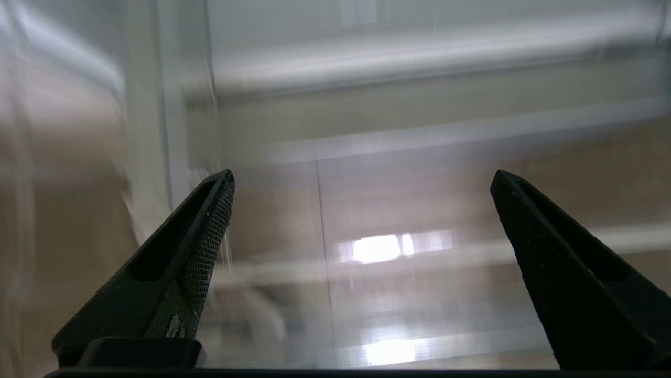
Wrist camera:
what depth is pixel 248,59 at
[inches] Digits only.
13.0

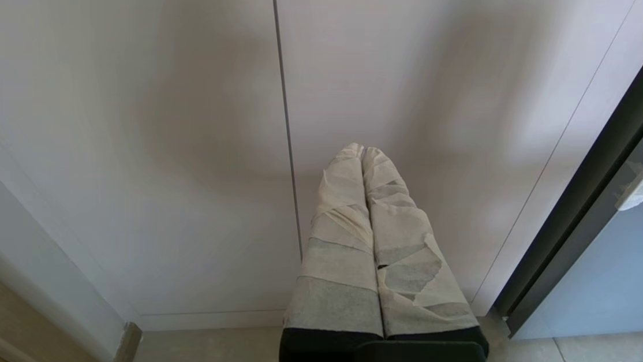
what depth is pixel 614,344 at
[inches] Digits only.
42.9

